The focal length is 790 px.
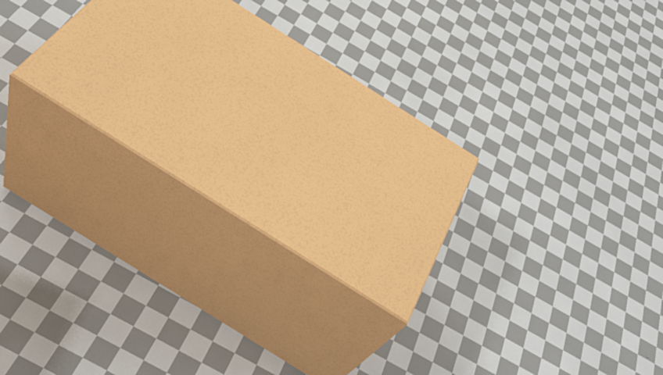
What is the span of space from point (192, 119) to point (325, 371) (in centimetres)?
13.8

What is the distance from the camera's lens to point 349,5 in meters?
0.54

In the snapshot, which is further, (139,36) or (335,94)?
(335,94)

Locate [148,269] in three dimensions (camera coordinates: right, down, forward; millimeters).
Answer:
(-88, 39, 380)

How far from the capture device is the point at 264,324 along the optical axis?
14.60 inches

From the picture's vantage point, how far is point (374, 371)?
0.41 m

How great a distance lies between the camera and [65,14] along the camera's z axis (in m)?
0.45

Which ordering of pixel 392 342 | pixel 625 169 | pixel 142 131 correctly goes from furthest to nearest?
pixel 625 169 > pixel 392 342 > pixel 142 131

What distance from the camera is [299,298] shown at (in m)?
0.34

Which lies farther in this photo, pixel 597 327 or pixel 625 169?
pixel 625 169

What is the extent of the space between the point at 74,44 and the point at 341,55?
8.49 inches

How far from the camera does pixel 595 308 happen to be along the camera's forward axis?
480 mm

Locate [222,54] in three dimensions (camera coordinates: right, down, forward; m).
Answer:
(-0.049, -0.060, 0.356)

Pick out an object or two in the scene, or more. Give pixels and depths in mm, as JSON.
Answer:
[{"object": "box", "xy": [236, 173], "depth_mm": 326}]

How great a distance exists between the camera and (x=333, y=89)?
370 millimetres

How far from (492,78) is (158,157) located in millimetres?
307

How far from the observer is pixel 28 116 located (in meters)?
0.33

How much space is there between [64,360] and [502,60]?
0.37 m
